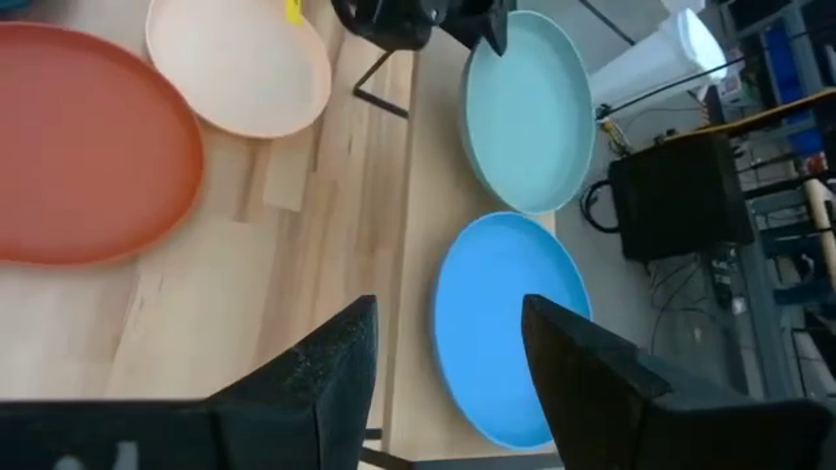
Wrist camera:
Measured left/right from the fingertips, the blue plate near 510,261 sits seventy-five millimetres to the right.
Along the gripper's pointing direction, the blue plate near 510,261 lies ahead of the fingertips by two hundred sixty-five millimetres.
